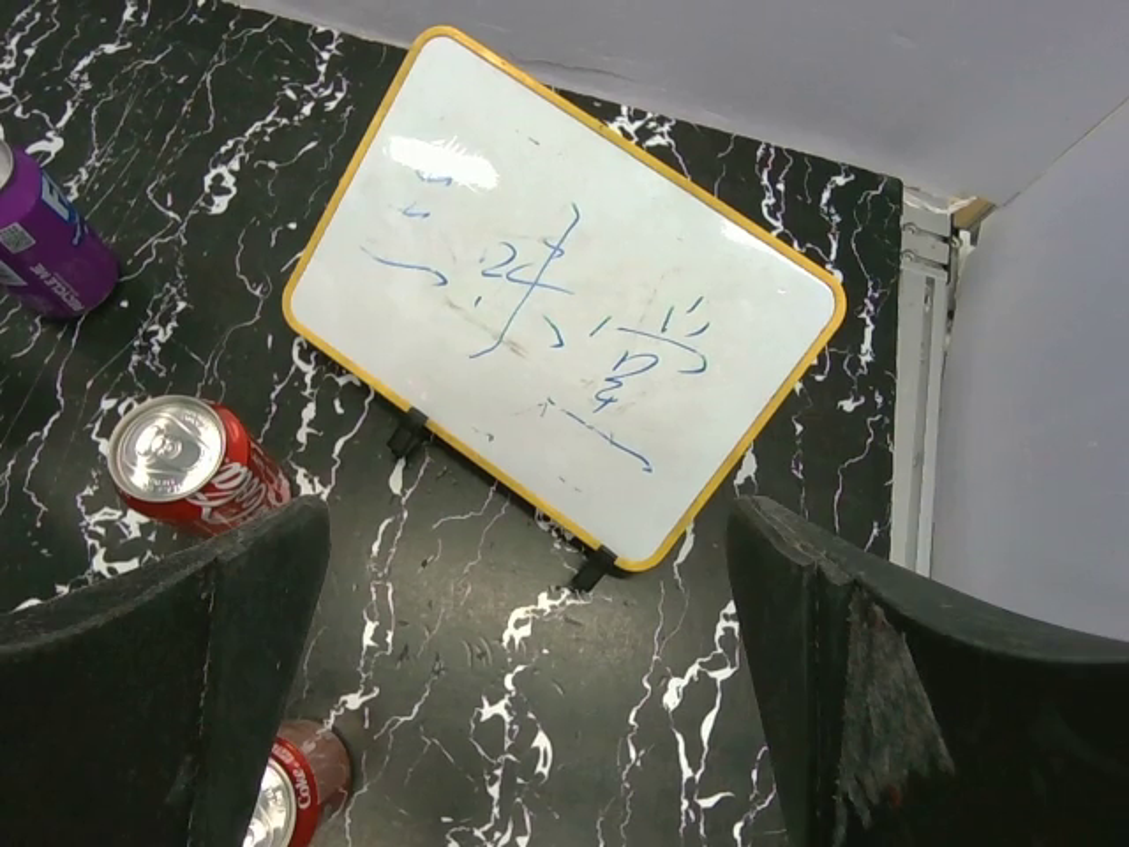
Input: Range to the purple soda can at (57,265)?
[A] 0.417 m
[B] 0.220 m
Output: A
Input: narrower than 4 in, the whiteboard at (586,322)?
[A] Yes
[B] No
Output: B
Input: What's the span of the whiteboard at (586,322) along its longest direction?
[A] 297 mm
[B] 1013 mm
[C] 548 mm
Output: A
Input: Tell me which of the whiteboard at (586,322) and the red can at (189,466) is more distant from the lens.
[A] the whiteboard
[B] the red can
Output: A
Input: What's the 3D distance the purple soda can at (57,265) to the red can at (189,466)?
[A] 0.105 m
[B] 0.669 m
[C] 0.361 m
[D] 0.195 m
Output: D
